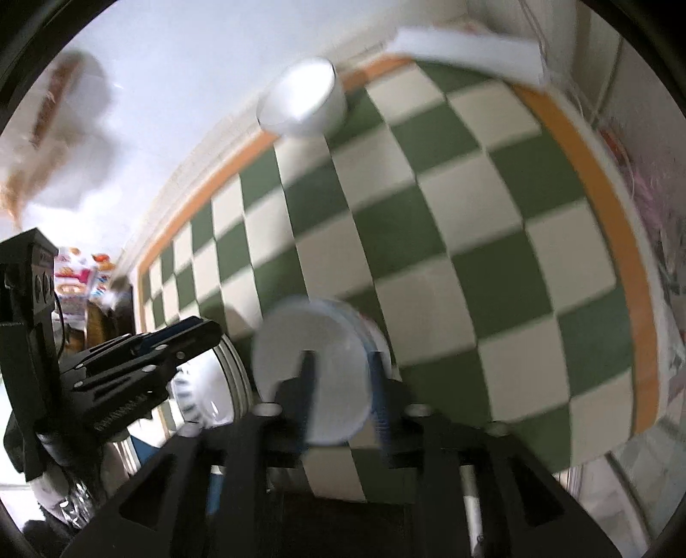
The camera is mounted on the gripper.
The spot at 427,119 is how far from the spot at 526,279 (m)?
0.186
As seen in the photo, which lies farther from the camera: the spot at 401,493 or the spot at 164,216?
spot at 164,216
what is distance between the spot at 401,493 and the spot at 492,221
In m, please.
0.281
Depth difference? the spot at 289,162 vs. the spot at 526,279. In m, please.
0.130
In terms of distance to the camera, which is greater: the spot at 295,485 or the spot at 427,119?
spot at 295,485
